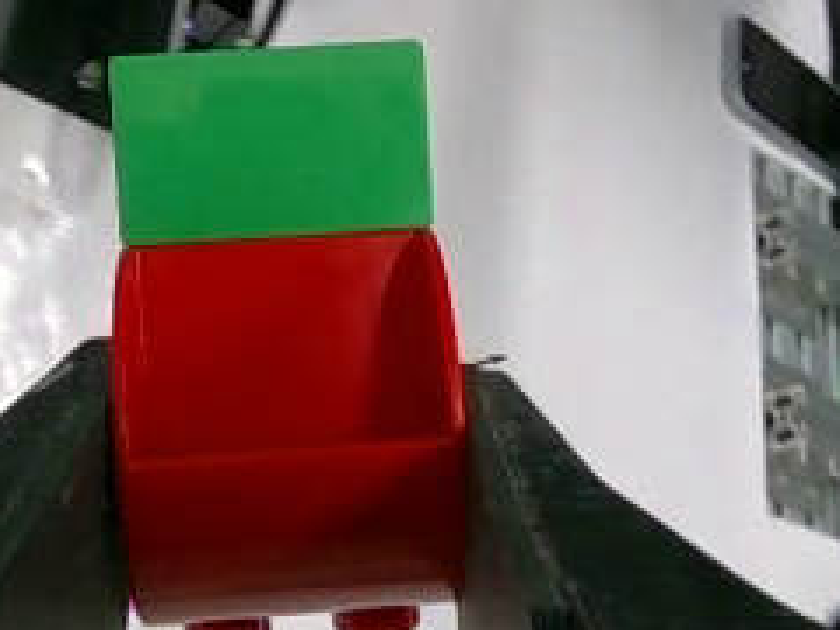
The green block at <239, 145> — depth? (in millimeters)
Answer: 137 mm
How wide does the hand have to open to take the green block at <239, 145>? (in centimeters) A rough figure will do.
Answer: 2 cm
